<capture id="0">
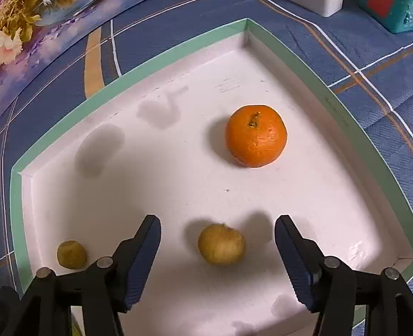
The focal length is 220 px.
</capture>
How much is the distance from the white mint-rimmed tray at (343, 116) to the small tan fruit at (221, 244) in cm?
Estimated: 11.0 centimetres.
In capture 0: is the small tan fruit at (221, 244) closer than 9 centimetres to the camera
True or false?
false
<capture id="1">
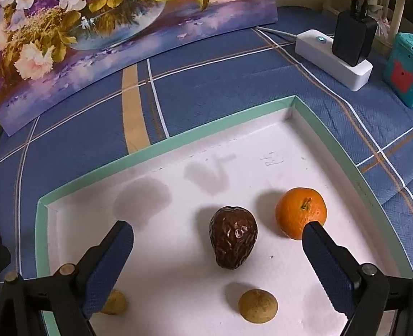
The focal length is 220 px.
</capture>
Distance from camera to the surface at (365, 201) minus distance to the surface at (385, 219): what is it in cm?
It's 2.1 centimetres farther away.
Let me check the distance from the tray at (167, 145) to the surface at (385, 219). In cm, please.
Roughly 19.8 centimetres.
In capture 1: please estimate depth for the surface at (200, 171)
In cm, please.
Roughly 20.6 centimetres.
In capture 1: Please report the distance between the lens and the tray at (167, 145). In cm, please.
Roughly 20.0 centimetres from the viewpoint.
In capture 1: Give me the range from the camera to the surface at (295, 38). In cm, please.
I'd say 29.0 centimetres.
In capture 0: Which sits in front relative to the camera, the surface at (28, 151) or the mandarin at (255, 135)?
The mandarin at (255, 135) is the nearer one.
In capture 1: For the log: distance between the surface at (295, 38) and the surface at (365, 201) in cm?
Just about 27.8 centimetres.
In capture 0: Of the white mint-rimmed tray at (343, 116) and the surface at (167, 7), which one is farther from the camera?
I'd go with the surface at (167, 7).
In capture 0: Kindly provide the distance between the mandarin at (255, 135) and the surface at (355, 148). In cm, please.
Straight line: 6.9 centimetres.
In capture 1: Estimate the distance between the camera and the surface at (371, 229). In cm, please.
Estimated at 14.3 centimetres.
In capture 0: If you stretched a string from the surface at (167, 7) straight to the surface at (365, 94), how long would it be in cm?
That's roughly 27.4 centimetres.
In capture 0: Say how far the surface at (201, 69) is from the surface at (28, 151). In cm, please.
It comes to 19.9 centimetres.
